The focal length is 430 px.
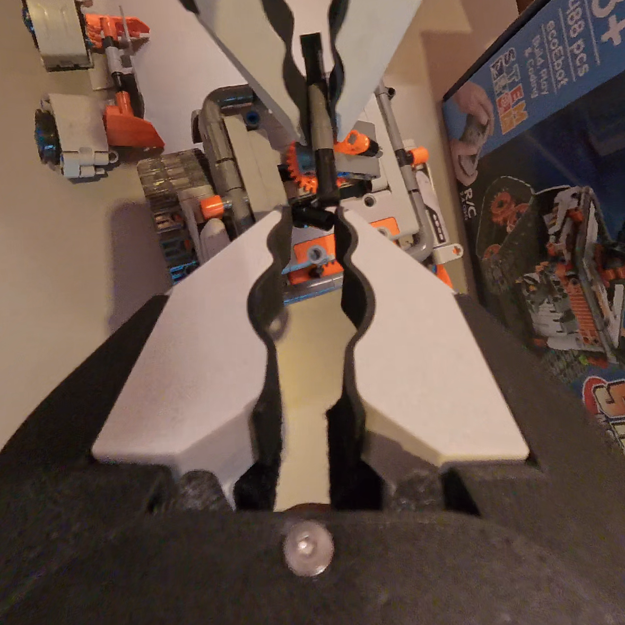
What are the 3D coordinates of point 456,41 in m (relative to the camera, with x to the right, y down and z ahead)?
(0.121, -0.229, 0.330)

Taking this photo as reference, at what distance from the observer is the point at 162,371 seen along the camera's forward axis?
0.256ft

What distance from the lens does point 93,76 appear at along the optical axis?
261mm

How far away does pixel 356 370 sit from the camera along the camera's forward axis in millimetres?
79

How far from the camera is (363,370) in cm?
7.9

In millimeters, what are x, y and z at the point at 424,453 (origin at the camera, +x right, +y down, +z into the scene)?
(17, 20, 68)

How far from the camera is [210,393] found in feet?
0.245

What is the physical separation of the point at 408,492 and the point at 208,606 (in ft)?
0.092

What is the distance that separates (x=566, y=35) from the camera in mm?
203

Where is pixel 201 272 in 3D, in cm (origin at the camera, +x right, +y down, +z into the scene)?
(-2.6, -1.0, 10.1)

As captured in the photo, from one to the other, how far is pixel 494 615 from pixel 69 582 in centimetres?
4.5

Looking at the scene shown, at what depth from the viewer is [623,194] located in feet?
0.637

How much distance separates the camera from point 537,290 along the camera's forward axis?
262 millimetres

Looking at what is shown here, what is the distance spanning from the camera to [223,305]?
9.1cm

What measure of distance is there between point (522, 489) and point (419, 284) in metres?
0.046
